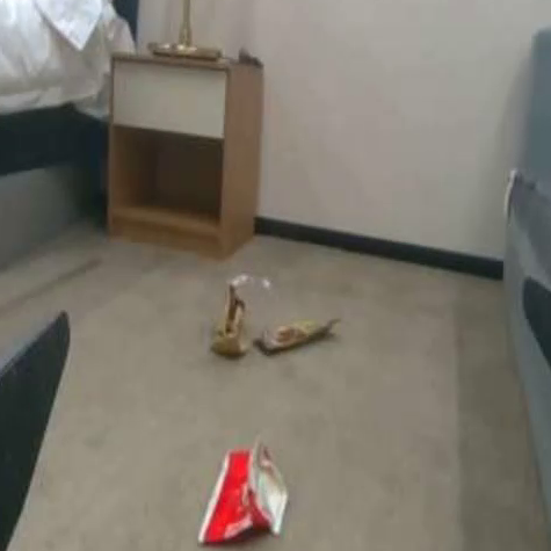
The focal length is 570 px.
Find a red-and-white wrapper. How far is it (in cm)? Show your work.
Location: (251, 493)
Edge pixels: (237, 537), (265, 449)
Span in pixels = √((265 - 237)² + (537 - 449)²) = 92 px
Physical span ≈ 12.1 cm
Depth = focal length · physical span / span in pixels = 570 · 12.1 / 92 = 75.0 cm
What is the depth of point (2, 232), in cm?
147.6
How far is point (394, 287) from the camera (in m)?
1.65
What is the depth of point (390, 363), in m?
1.20
